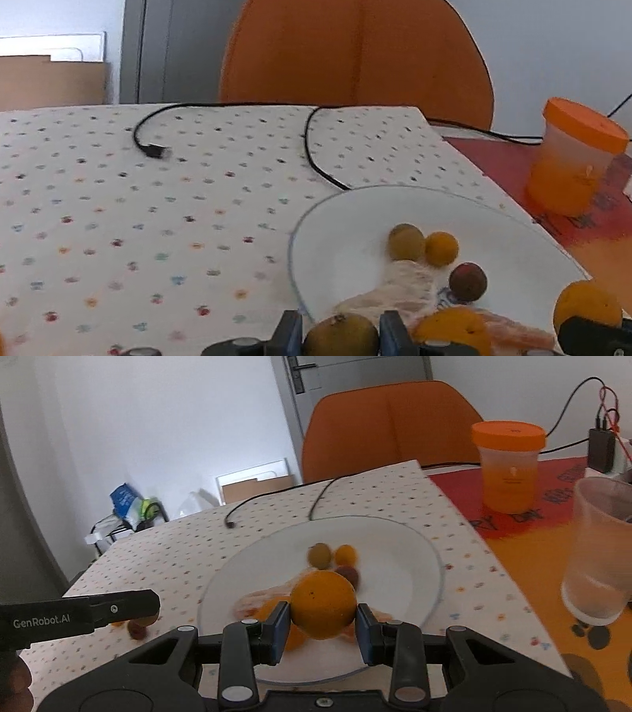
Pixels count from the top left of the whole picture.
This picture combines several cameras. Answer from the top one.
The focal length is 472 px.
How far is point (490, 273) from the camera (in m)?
0.328
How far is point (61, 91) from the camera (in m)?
1.330
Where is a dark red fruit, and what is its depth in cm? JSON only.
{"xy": [469, 282], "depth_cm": 29.3}
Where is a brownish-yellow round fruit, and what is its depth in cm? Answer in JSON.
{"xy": [340, 348], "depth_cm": 13.2}
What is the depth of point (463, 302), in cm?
30.3
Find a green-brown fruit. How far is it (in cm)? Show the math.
Position in the image: (405, 241)
Endpoints: (386, 241), (425, 245)
Size in pixels = sqrt((425 - 386)**2 + (245 - 241)**2) = 39 px
Actual size ~ 2.6 cm
Distance = focal length * actual size / size in pixels = 472 * 2.6 / 39 = 31.5 cm
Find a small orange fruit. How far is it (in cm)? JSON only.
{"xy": [440, 248], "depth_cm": 31.8}
